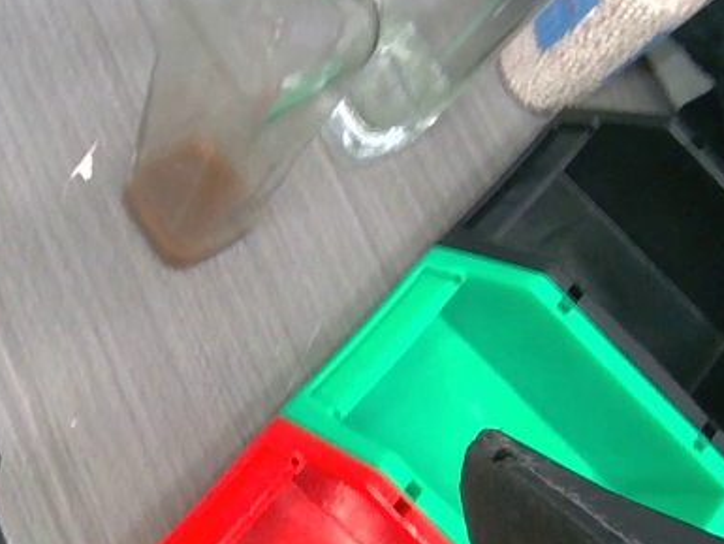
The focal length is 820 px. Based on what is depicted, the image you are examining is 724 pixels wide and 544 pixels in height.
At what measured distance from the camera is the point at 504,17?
13.25 inches

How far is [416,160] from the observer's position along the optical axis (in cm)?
47.2

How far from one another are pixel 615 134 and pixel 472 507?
35.3 cm

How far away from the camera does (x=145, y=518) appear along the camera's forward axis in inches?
14.39

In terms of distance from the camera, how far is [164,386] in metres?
0.386

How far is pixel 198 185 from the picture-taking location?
31.6 centimetres

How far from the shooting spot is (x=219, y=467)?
385mm

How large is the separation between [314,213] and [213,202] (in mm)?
117

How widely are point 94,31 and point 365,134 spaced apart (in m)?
0.152

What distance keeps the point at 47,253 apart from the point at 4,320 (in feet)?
0.130

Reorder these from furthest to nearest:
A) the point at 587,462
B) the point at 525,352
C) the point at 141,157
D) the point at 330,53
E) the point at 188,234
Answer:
the point at 587,462 → the point at 525,352 → the point at 188,234 → the point at 141,157 → the point at 330,53

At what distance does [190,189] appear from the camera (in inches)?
12.62

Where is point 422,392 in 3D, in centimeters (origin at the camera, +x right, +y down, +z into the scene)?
(3.0, 6.4, 43.3)

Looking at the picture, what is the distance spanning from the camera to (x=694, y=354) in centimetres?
49.6

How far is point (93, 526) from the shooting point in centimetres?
35.6

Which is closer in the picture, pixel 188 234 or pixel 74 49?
pixel 188 234

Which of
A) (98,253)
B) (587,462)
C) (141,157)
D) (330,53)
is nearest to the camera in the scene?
(330,53)

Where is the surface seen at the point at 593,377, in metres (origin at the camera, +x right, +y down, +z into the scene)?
(0.106, 0.050, 0.398)

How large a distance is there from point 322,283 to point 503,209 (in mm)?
100

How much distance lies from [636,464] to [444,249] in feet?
0.471

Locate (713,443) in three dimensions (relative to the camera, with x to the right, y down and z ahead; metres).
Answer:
(0.158, 0.079, 0.392)

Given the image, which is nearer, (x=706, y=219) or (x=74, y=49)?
(x=74, y=49)

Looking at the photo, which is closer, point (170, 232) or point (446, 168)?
point (170, 232)
